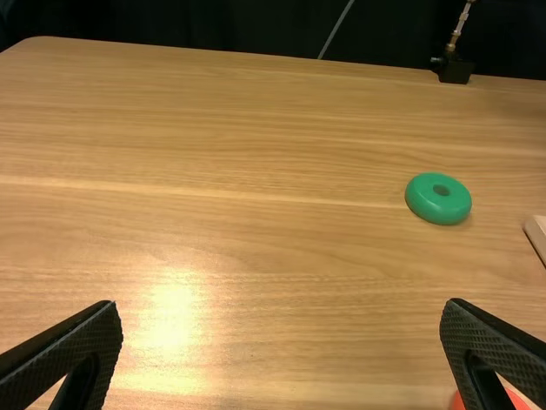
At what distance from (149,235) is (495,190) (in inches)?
13.28

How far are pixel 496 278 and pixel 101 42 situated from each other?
2.075 ft

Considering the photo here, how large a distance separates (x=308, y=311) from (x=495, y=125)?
1.284 ft

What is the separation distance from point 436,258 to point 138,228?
0.24 m

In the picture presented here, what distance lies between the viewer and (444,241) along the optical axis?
28.7 centimetres

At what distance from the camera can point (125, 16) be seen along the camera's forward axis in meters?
0.68

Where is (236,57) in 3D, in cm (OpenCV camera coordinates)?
(-6.0, -24.1, 55.3)

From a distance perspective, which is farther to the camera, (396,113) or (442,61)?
(442,61)

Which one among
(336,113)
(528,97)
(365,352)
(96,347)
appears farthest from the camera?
(528,97)

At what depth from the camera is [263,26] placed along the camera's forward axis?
0.67 meters

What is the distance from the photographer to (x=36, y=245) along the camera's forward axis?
25.5cm

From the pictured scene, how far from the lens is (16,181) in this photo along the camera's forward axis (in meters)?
0.30

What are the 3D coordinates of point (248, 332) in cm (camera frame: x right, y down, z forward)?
(-1.6, 8.1, 21.8)

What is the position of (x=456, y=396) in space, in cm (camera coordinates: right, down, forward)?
(10.6, 11.0, 19.2)

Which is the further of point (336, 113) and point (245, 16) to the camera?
point (245, 16)

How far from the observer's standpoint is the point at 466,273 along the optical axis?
264 mm

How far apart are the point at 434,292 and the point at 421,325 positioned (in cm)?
3.3

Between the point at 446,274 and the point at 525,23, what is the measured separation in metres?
0.63

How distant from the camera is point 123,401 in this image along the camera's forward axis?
0.604ft

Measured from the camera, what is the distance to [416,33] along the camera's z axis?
651 mm

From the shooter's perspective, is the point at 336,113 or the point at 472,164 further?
the point at 336,113

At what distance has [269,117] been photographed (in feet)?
1.38

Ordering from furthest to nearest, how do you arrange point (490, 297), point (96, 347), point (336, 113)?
point (336, 113), point (490, 297), point (96, 347)
